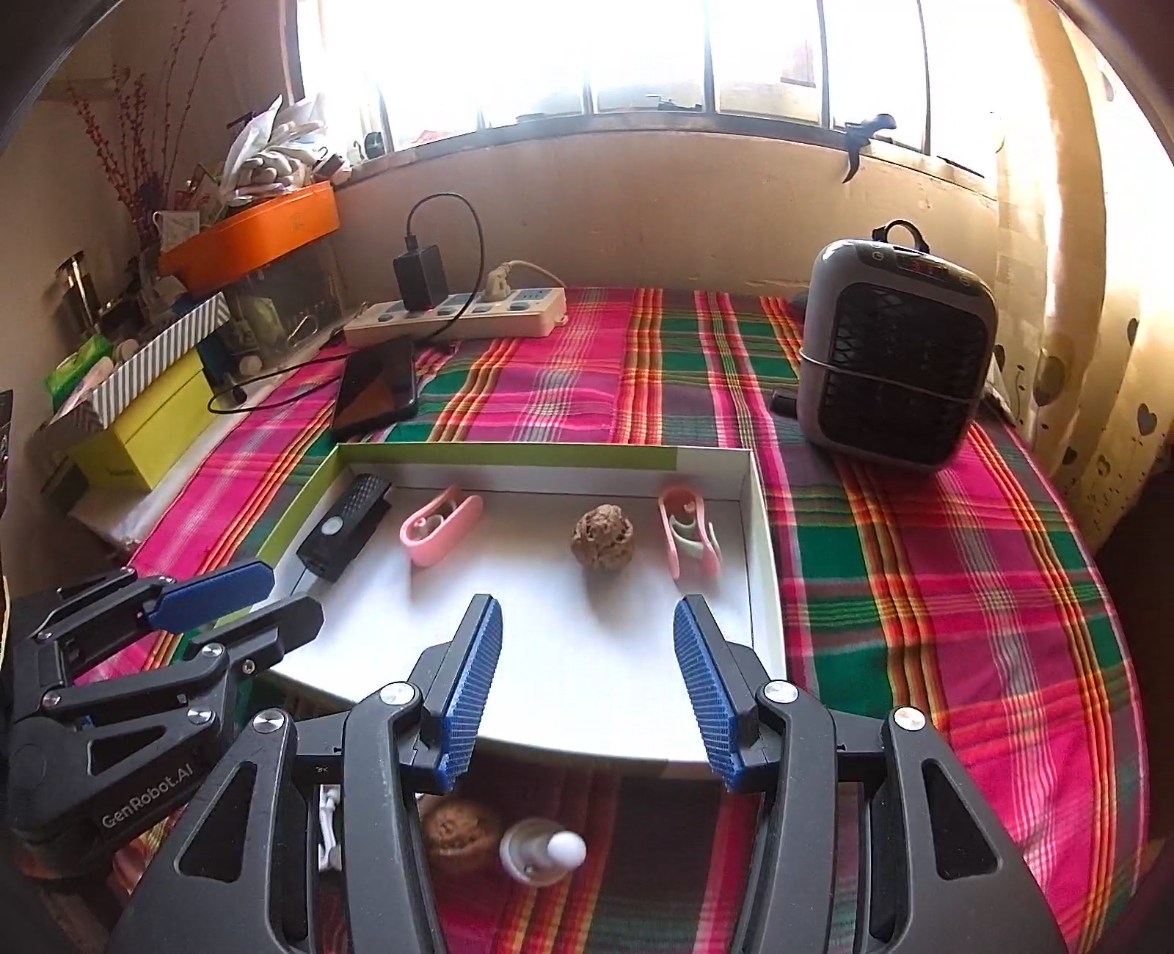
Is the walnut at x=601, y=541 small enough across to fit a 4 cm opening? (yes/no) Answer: Yes
